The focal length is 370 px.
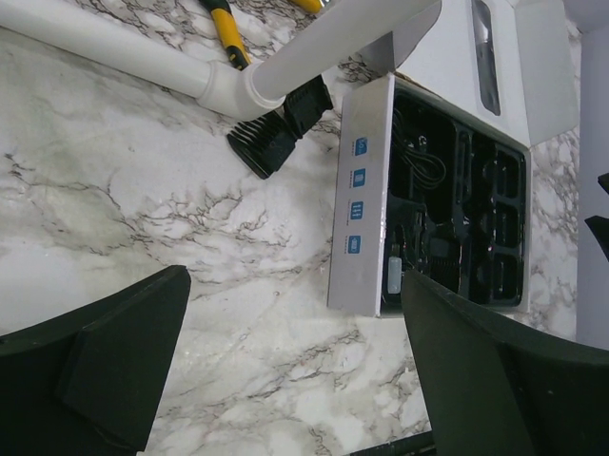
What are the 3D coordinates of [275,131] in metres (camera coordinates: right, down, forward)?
(-0.026, -0.082, 0.303)

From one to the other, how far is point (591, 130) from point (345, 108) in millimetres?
660

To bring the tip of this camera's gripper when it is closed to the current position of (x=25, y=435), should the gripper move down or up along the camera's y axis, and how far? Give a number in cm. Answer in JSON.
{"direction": "down", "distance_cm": 1.8}

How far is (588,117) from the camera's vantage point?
744 mm

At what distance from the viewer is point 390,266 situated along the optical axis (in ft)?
1.050

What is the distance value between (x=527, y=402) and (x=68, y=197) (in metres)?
0.253

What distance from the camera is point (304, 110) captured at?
32.6cm

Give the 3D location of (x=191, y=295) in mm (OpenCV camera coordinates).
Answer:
(-84, 46, 271)

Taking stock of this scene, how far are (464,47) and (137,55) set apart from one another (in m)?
0.335

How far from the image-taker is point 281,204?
0.318 m

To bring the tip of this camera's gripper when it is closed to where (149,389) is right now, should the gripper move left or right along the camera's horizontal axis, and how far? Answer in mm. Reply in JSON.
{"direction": "left", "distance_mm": 42}

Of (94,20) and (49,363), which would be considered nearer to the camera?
(49,363)

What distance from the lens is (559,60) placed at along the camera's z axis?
46.1cm

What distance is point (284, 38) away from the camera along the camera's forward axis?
1.067 ft

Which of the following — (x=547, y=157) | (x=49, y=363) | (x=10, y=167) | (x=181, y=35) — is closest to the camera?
(x=49, y=363)

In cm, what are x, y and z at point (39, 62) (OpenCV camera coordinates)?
(-16.0, -10.2, 22.1)

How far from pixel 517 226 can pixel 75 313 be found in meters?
0.474

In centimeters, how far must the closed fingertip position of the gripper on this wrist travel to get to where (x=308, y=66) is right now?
13.2

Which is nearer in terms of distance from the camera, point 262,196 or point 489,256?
point 262,196

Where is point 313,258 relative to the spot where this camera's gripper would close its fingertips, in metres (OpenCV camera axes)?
(0.012, 0.005, 0.187)

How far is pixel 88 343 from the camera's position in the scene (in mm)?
82

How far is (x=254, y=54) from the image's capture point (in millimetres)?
307

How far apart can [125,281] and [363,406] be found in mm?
256

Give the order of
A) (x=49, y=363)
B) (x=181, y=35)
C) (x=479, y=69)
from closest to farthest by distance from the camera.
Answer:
(x=49, y=363)
(x=181, y=35)
(x=479, y=69)

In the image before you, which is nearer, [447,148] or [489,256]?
[447,148]

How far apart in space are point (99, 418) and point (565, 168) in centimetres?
81.9

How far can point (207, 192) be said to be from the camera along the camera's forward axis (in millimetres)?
280
